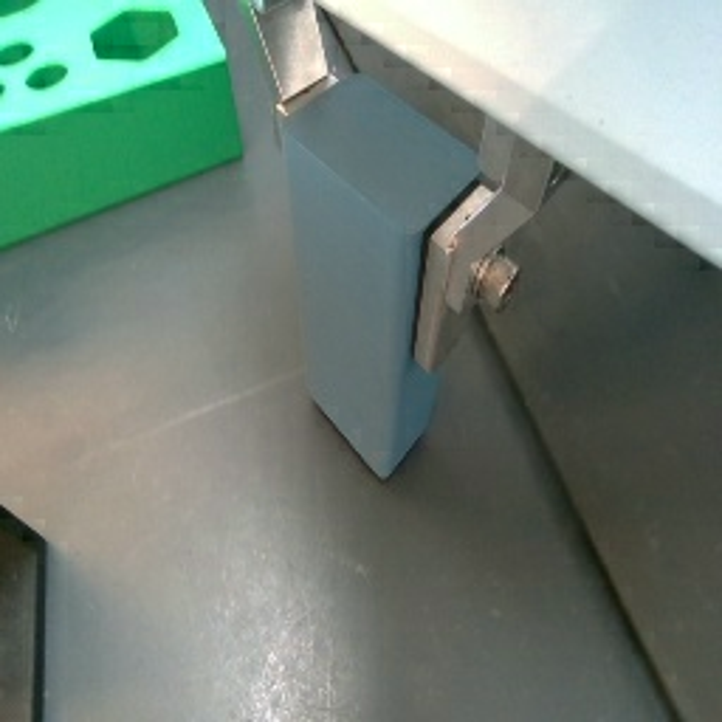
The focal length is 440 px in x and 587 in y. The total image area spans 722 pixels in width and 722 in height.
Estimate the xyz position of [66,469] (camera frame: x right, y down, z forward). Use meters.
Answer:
(-0.126, 0.036, 0.192)

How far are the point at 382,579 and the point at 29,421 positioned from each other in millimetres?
170

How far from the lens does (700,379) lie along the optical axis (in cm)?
15.3

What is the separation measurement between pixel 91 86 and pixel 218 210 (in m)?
0.079

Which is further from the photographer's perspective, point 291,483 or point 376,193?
point 291,483

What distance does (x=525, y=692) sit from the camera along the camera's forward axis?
155 millimetres

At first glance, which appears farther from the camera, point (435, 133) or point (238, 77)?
point (238, 77)

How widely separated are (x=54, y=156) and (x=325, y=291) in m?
0.189

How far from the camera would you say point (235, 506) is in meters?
0.185

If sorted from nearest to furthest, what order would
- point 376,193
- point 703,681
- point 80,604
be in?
point 376,193
point 703,681
point 80,604

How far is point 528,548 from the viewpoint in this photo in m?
0.178

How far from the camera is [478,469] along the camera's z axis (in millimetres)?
193

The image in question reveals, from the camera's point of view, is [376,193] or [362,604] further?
[362,604]

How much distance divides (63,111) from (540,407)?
260mm

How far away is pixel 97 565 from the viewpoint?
6.87 inches

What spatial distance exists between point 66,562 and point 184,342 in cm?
8.8

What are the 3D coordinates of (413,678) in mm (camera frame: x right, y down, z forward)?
(22, 86, 157)

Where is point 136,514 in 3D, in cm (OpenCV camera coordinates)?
(-9.1, 4.8, 18.3)

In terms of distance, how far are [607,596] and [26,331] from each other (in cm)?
28.5

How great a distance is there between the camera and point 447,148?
118 mm

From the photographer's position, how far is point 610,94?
0.063m

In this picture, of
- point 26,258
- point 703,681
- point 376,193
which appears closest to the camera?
point 376,193

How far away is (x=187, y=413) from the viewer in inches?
8.06
